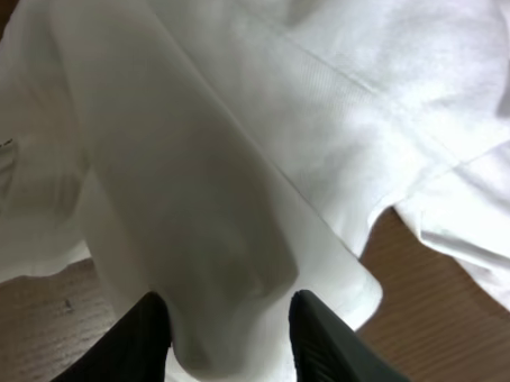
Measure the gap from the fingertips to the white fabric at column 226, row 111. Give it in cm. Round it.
5 centimetres

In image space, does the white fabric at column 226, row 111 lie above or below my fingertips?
above

